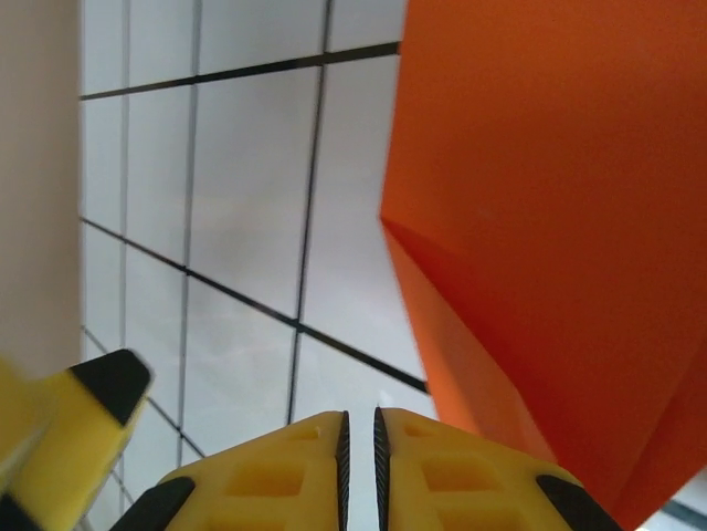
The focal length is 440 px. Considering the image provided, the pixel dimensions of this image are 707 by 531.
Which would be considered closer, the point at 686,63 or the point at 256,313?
the point at 686,63

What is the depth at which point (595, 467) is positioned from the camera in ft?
0.316

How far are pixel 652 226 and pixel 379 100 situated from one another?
3.41 inches

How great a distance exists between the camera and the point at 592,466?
0.097 m

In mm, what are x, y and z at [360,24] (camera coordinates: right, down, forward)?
(2, -81, 143)

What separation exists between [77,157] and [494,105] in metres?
0.391

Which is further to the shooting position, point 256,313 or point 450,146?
point 256,313

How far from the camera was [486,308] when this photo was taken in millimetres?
113

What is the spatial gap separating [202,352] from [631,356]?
0.668 feet

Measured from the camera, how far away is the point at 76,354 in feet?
1.385

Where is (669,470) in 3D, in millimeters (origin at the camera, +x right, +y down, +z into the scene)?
(65, 41, 88)

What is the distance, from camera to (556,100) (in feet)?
0.318

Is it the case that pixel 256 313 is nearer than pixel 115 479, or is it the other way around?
pixel 256 313

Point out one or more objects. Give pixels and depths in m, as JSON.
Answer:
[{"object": "worktop", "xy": [243, 199], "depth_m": 0.197}, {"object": "paper", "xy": [552, 221], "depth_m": 0.099}]

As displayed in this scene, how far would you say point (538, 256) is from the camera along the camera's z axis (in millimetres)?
102

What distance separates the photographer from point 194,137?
0.226m

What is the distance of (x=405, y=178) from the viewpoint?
0.131m

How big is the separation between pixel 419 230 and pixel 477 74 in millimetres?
44
